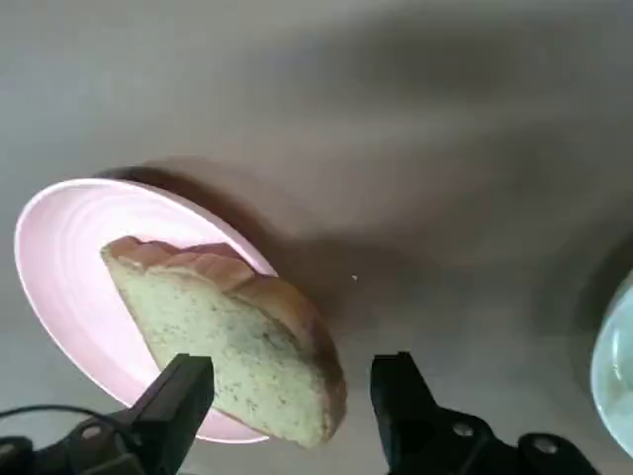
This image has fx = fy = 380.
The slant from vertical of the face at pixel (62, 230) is 51 deg.
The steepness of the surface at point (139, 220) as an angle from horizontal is 11 deg.
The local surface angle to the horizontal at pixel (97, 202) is 31 deg.
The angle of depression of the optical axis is 56 deg.
